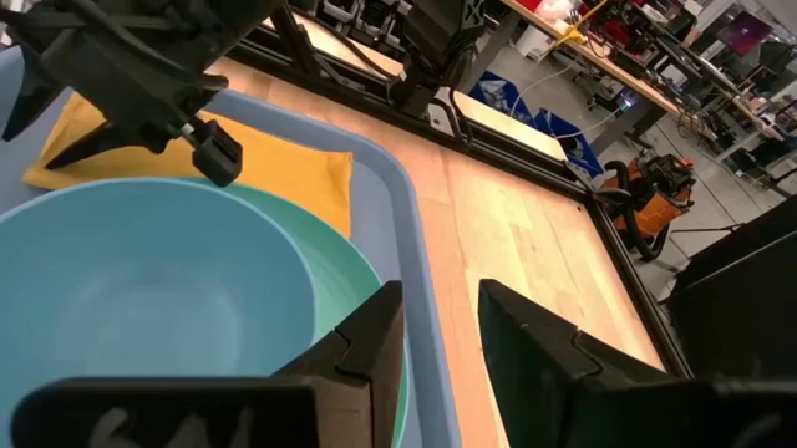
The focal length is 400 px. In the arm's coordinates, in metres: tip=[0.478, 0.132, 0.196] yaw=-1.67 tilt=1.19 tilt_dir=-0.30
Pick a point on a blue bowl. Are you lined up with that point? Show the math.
Blue bowl: at (156, 284)
Where the gripper would land if lowered straight down: below the image
Offset right in the image: about -0.093 m
Offset up in the image: about 0.081 m
Image right, in the arm's axes = (cos(yaw), sin(yaw)) = (cos(-1.67), sin(-1.67)) = (-0.099, -0.995)
Image up, in the arm's axes = (-sin(yaw), cos(yaw)) = (0.995, -0.099)
Move = offset right * image right + offset up * image up = -0.093 * (-0.099, -0.995) + 0.081 * (0.995, -0.099) = (0.090, 0.085) m
Goal = tip + move = (0.478, 0.132) + (0.090, 0.085) = (0.568, 0.217) m
Distance to move = sqrt(0.090^2 + 0.085^2) = 0.124 m
Lined up (within 0.02 m)? 0.124 >= 0.02, so no
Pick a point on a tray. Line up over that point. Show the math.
Tray: at (386, 218)
Where the gripper would land if lowered straight down: below the image
Offset right in the image: about 0.068 m
Offset up in the image: about 0.240 m
Image right, in the arm's axes = (cos(yaw), sin(yaw)) = (cos(-1.67), sin(-1.67)) = (-0.099, -0.995)
Image up, in the arm's axes = (-sin(yaw), cos(yaw)) = (0.995, -0.099)
Move = offset right * image right + offset up * image up = 0.068 * (-0.099, -0.995) + 0.240 * (0.995, -0.099) = (0.232, -0.091) m
Goal = tip + move = (0.478, 0.132) + (0.232, -0.091) = (0.710, 0.041) m
Distance to move = sqrt(0.232^2 + (-0.091)^2) = 0.249 m
Already lined up (within 0.02 m)? 0.249 >= 0.02, so no
